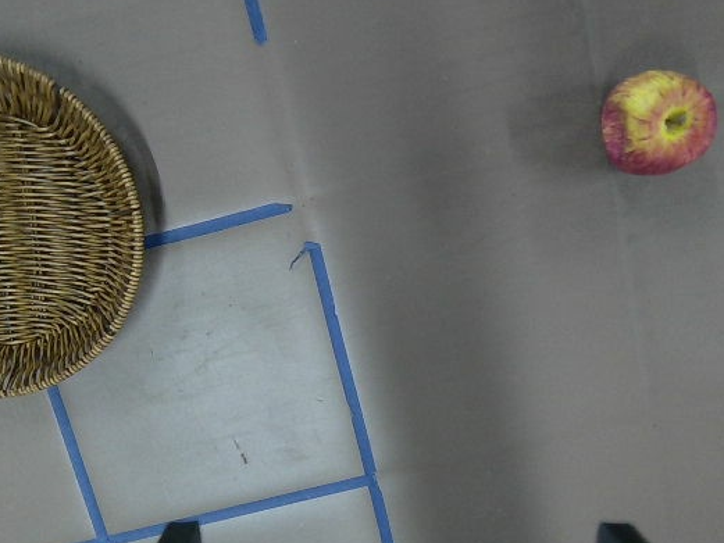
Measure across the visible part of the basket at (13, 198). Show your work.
Real size: about 24.0 cm
Opposite edges: (13, 61), (13, 395)
Size in pixels = 395 - 61 = 334 px
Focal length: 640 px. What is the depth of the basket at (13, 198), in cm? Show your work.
Depth = focal length * real size / size in pixels = 640 * 24.0 / 334 = 46.0 cm
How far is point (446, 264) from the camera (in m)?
0.506
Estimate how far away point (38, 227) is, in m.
0.495
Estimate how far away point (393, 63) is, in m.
0.478
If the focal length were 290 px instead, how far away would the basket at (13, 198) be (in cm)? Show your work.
Depth = focal length * real size / size in pixels = 290 * 24.0 / 334 = 20.8 cm
